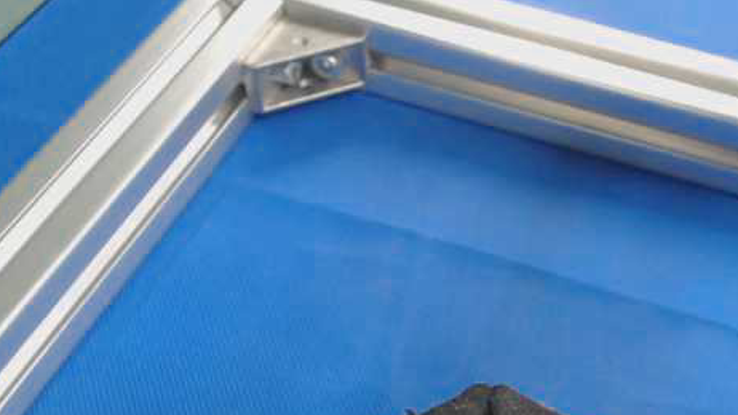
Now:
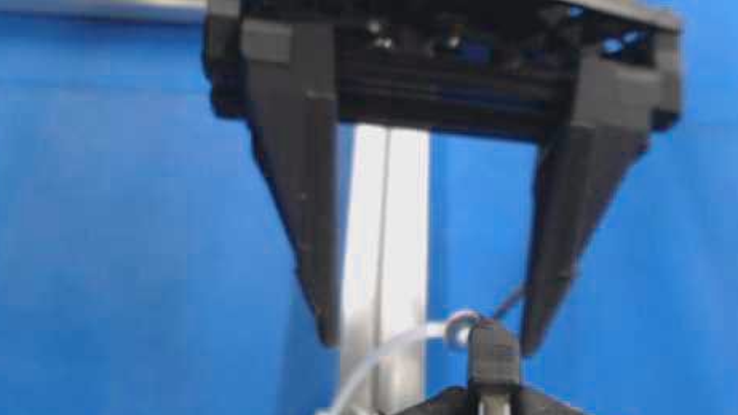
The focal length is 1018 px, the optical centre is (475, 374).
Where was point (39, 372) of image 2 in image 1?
out of view
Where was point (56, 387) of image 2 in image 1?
out of view
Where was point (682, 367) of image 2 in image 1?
out of view
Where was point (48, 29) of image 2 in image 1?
[504, 154]
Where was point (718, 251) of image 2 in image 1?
out of view
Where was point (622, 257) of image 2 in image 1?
out of view
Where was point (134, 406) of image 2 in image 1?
out of view
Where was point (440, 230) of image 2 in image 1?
out of view
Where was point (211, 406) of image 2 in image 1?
out of view
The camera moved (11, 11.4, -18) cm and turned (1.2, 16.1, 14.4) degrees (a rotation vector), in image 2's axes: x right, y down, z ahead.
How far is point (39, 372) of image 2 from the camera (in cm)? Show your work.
In image 1: out of view, so can't triangulate
Depth by eye: about 36.2 cm
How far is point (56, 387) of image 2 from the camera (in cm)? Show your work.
In image 1: out of view, so can't triangulate
Depth by eye: about 35.9 cm
